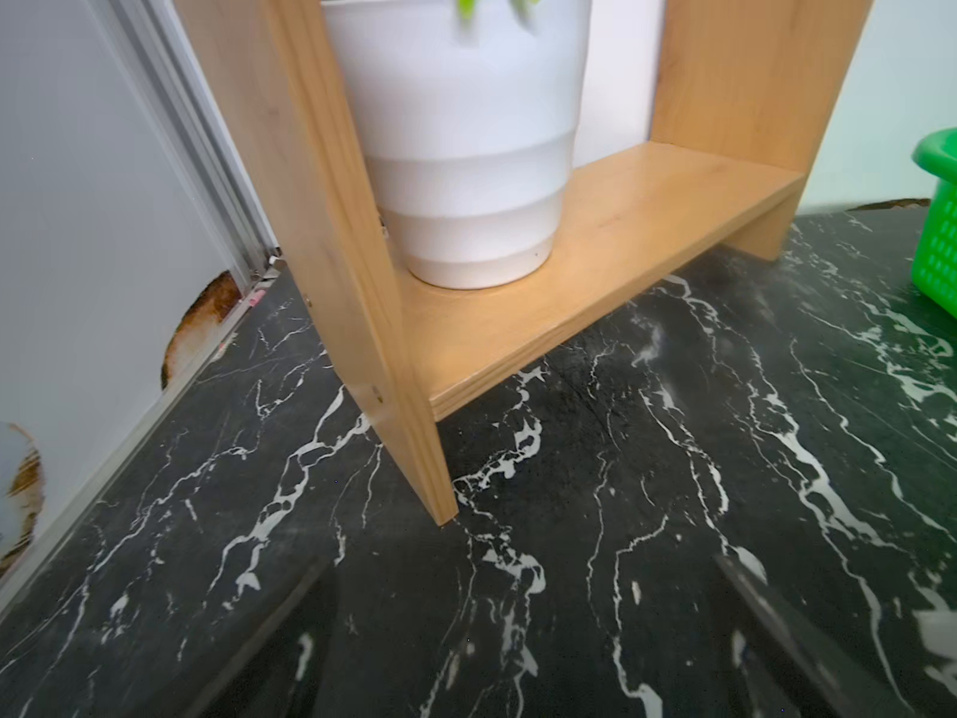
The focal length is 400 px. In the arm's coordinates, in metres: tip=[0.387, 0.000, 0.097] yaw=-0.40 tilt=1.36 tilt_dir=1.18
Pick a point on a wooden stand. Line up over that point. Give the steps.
Wooden stand: at (741, 98)
Going straight down, the gripper lands at: (534, 693)
Offset right in the picture ≈ 0.182 m
Offset up in the picture ≈ 0.337 m
Picture right, in the arm's axes = (cos(yaw), sin(yaw)) = (cos(-0.40), sin(-0.40)) = (0.921, -0.389)
Picture up, in the arm's axes = (-sin(yaw), cos(yaw)) = (0.389, 0.921)
Move = offset right × picture right + offset up × picture up = 0.182 × (0.921, -0.389) + 0.337 × (0.389, 0.921) = (0.299, 0.240) m
Target = tip + move = (0.387, 0.000) + (0.299, 0.240) = (0.686, 0.240) m
Distance to move = √(0.299² + 0.240²) = 0.383 m
Lined up before moving (within 0.02 m)? 0.383 ≥ 0.02, so no
